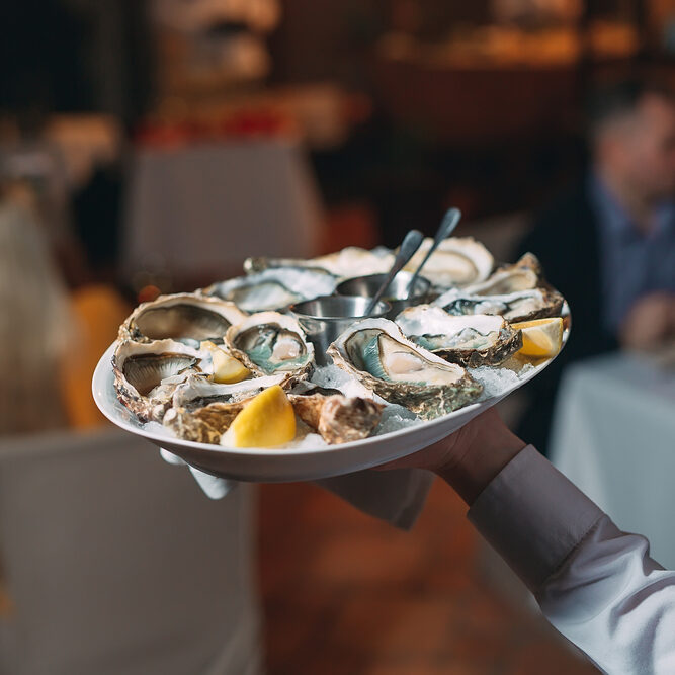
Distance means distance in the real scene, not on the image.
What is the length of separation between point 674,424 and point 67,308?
109 centimetres

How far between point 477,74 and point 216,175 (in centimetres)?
314

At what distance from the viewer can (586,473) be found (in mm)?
1632

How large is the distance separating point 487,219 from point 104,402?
16.9ft

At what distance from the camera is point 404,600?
202cm

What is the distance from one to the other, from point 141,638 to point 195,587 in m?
0.12

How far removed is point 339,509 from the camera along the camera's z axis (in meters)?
2.45

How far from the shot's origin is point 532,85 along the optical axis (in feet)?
20.2

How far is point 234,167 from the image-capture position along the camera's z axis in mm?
3809

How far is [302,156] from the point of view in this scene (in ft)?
14.8

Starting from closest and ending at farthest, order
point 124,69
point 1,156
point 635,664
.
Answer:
1. point 635,664
2. point 1,156
3. point 124,69

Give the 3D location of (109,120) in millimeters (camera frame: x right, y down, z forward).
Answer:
(-1556, -1480, 5664)

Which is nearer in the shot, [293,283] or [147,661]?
[293,283]

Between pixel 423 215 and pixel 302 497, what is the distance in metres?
3.16

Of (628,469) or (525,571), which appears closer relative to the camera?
(525,571)

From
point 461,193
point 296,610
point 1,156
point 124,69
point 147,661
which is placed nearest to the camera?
point 147,661

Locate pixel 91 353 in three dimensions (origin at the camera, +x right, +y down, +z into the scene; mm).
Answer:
(-474, 31, 1597)

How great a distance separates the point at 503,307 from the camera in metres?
0.67

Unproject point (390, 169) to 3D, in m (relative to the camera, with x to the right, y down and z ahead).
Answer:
(0.35, -1.10, 5.45)

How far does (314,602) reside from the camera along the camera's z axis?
2031 mm

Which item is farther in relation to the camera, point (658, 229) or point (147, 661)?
point (658, 229)

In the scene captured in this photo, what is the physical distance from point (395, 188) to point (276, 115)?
954mm

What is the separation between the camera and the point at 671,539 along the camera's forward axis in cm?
142
